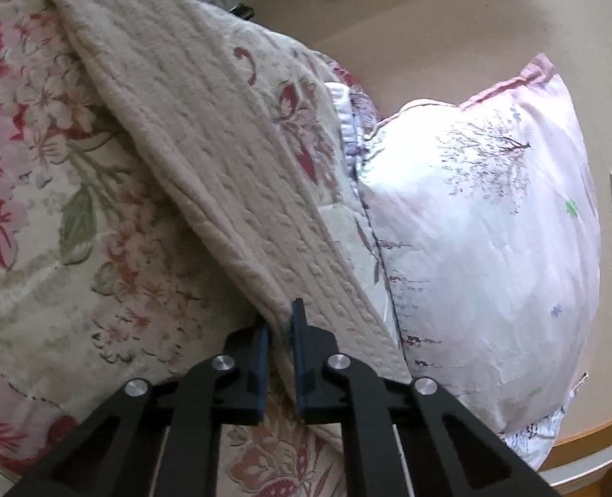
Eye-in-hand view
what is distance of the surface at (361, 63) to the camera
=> approximately 39.2 centimetres
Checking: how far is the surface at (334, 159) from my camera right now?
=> approximately 24.5 centimetres
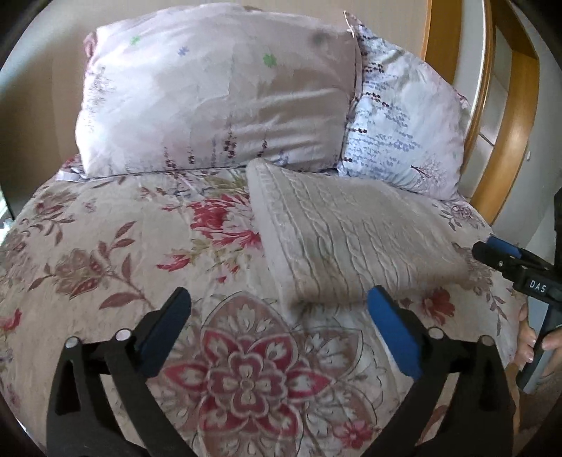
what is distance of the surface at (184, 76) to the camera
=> approximately 23.0 centimetres
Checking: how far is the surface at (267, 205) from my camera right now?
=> approximately 20.9 centimetres
